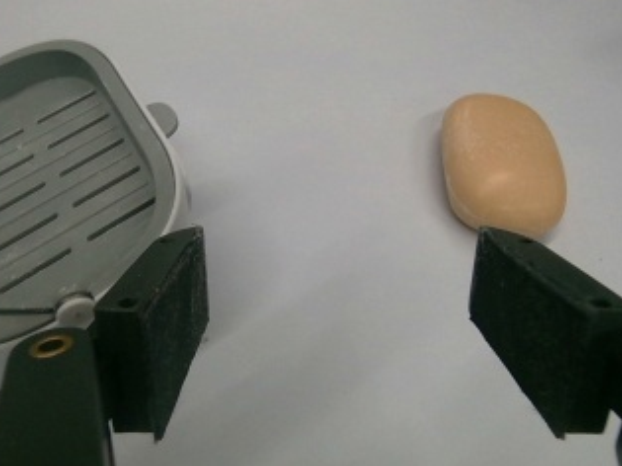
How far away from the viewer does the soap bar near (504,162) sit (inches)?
7.8 in.
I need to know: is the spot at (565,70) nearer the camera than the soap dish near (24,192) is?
No.
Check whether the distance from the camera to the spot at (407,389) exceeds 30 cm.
No.
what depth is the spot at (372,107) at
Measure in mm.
251 mm.
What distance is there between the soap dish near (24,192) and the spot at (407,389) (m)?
0.154 m.
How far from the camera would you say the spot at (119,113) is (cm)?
14.8 cm.
